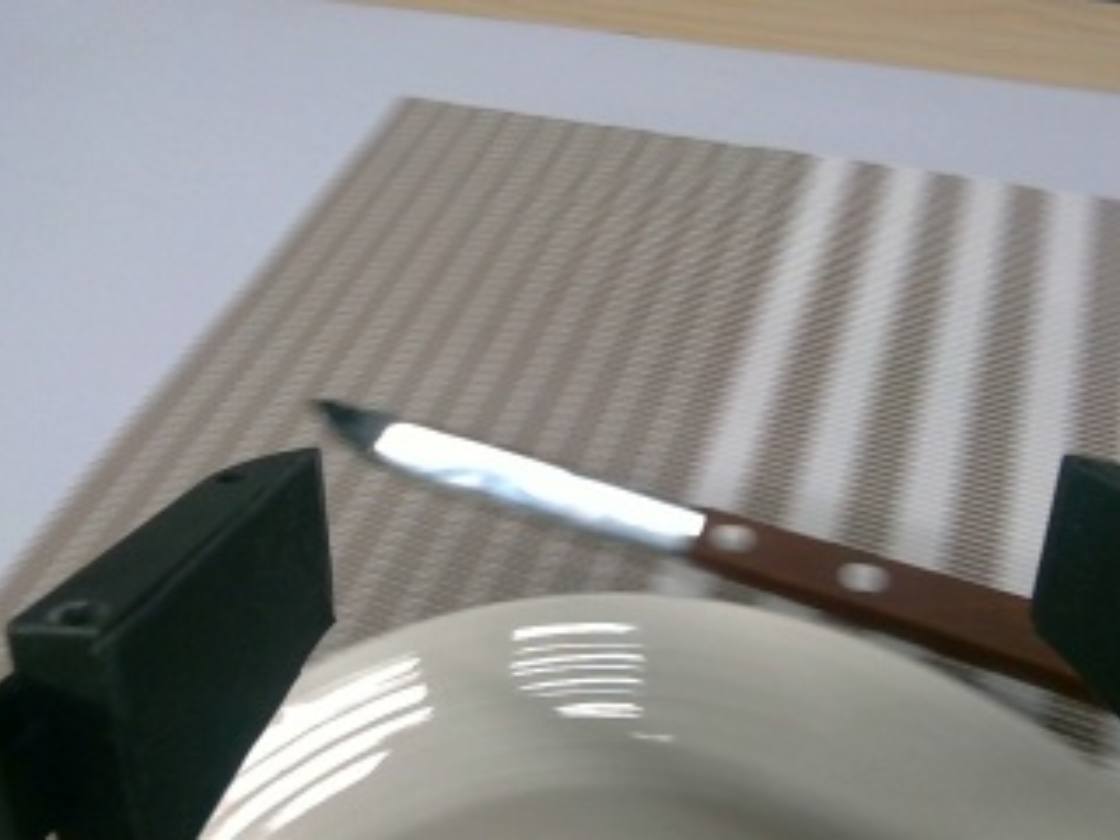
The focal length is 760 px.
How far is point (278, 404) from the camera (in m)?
0.205
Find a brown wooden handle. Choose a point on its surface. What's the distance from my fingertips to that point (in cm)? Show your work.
Where the fingertips would meet: pixel (664, 464), depth ~ 11.2 cm
Brown wooden handle: pixel (964, 621), depth ~ 14.9 cm
Ahead = object depth - fingertip depth = 14.9 - 11.2 = 3.7 cm
Right of the fingertips ~ 6.2 cm
Down from the fingertips ~ 3.3 cm
Distance = sqrt(ahead**2 + right**2 + down**2) = sqrt(3.7**2 + 6.2**2 + 3.3**2) = 7.9 cm
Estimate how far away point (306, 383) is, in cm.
20.8
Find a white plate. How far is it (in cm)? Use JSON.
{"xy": [582, 715], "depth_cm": 13.4}
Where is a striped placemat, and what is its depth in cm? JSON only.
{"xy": [813, 341], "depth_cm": 19.9}
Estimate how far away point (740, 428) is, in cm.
18.6
